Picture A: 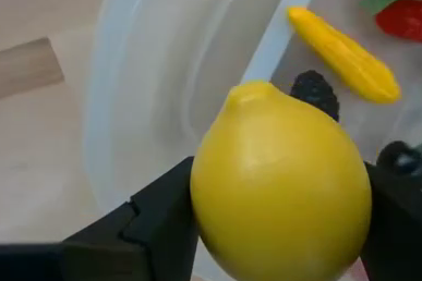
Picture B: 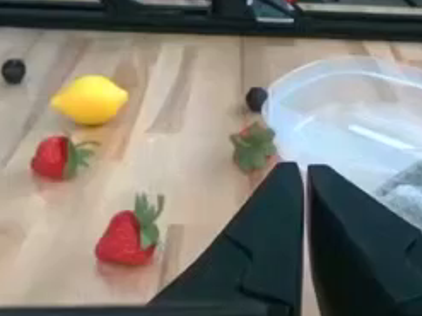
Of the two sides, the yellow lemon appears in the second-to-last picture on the right.
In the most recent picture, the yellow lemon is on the left.
